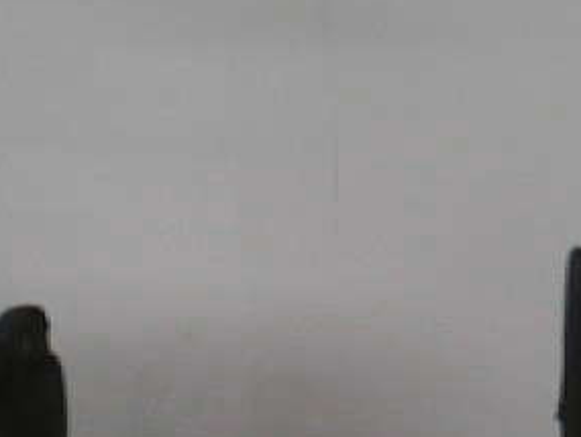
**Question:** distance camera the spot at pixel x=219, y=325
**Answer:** That's 14.6 in.

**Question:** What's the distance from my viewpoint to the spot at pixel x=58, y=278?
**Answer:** 14.4 in.

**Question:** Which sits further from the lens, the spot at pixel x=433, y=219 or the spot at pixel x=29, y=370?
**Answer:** Farther: the spot at pixel x=433, y=219

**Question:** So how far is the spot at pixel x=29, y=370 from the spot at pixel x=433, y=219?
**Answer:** 9.7 in

